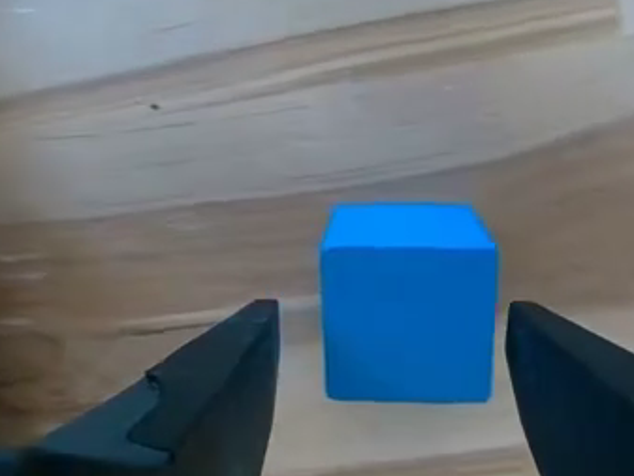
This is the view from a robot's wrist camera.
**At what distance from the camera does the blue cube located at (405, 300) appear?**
10.4cm

